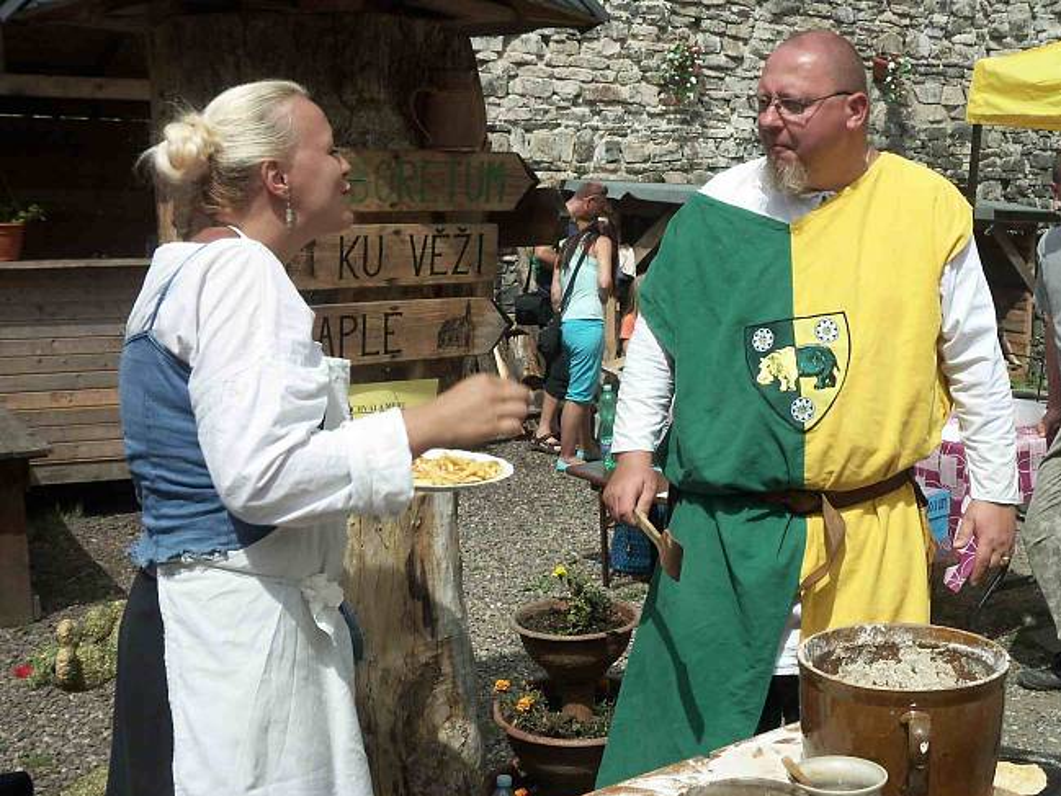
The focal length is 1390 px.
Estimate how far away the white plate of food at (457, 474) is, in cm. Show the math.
Opposite edges: (412, 473), (513, 467)
Actual size ≈ 24.6 cm
Apparent size = √((513 − 412)² + (473 − 467)²) = 101 px
Distance = focal length × actual size ÷ apparent size = 1390 × 24.6 ÷ 101 = 338.6 cm
